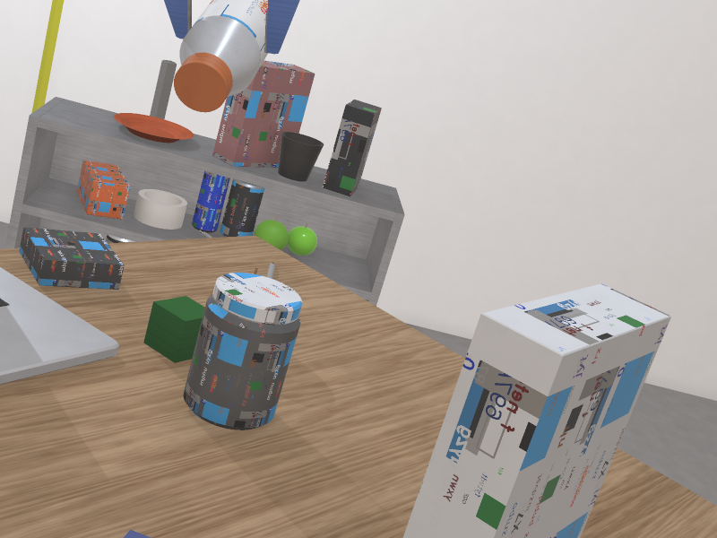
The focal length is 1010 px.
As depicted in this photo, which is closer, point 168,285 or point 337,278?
point 168,285

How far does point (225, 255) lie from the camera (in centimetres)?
123.3

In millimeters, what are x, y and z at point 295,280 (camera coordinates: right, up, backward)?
(-77, -14, -1222)

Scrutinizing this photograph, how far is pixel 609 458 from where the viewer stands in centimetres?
75.0

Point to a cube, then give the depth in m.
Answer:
[174,327], 0.918 m

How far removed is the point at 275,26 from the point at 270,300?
28.9cm

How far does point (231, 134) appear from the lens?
1.91 meters

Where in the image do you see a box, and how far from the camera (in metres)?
(71,259), 1.005 metres

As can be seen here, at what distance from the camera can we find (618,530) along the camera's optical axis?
2.834 feet

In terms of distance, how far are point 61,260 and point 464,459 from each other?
1.754ft

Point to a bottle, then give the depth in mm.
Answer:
(221,53), 557 mm

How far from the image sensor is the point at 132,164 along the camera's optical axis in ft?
6.84

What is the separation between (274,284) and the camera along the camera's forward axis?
0.85 metres

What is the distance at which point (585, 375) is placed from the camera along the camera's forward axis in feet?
2.05

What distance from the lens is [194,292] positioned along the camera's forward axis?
1094 mm

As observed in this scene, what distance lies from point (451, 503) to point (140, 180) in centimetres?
158.8

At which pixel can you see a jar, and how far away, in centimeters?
(243, 351), 80.8 centimeters

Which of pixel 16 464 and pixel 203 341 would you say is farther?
pixel 203 341

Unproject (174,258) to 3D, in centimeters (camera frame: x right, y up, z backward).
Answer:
(-21.5, 1.2, -117.4)

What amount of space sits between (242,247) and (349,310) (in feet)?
0.61

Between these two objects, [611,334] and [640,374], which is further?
[640,374]
